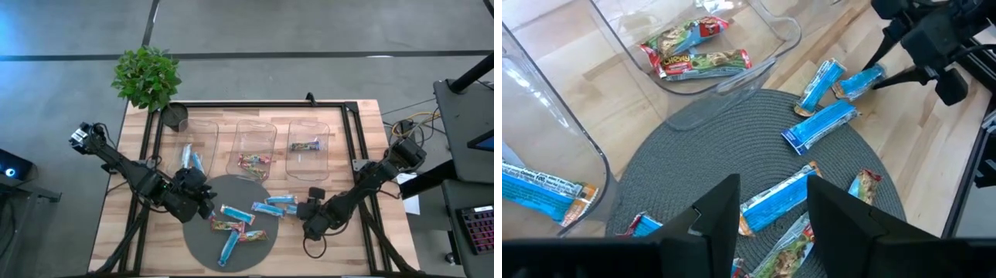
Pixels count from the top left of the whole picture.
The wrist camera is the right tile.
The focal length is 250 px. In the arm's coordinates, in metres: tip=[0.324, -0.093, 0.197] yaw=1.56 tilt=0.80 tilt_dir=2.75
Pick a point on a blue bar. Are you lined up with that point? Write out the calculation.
Blue bar: at (776, 202)
Spot straight below the gripper: (699, 218)
Offset right in the picture ~ 0.083 m
Offset up in the picture ~ 0.018 m
Picture right, in the arm's axes = (cos(yaw), sin(yaw)) = (cos(1.56), sin(1.56)) = (0.011, 1.000)
Picture up, in the arm's axes = (-sin(yaw), cos(yaw)) = (-1.000, 0.011)
Move = offset right * picture right + offset up * picture up = 0.083 * (0.011, 1.000) + 0.018 * (-1.000, 0.011) = (-0.017, 0.083) m
Target = tip + move = (0.324, -0.093) + (-0.017, 0.083) = (0.307, -0.010) m
Distance to move = sqrt((-0.017)**2 + 0.083**2) = 0.085 m
Lined up (within 0.02 m)? 0.085 >= 0.02, so no
